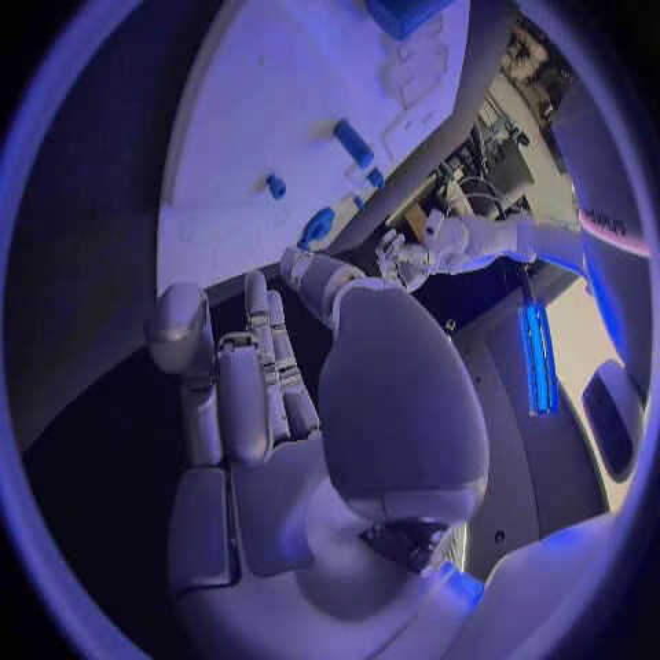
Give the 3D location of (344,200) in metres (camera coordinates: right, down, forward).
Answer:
(0.034, -0.177, 0.286)

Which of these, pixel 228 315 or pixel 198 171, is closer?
pixel 198 171

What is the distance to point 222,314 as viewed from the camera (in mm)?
283

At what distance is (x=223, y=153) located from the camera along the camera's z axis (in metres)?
0.093

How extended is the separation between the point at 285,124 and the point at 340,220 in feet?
0.876

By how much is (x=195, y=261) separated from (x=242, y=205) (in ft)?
0.214

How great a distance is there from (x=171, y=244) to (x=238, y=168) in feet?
0.240

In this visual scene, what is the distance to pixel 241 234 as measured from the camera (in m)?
0.179

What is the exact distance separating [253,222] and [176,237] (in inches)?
3.33

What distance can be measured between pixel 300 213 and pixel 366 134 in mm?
120

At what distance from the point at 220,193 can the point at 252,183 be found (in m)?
0.030

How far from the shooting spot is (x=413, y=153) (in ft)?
0.973

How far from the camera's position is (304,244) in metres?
0.297

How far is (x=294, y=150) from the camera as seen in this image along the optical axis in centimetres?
13.5

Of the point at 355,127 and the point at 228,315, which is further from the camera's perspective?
the point at 228,315

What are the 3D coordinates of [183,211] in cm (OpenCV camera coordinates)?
(-10.4, -7.0, 10.2)

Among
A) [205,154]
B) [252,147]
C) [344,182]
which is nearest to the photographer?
[205,154]

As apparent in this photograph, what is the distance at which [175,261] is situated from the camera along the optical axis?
13.0 cm

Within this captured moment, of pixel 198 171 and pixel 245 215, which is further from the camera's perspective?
pixel 245 215

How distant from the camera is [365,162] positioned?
0.129m

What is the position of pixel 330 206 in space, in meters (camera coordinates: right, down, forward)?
(0.010, -0.160, 0.277)

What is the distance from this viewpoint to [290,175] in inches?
6.26

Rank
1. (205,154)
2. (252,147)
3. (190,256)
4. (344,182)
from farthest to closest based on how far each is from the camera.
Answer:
(344,182), (190,256), (252,147), (205,154)
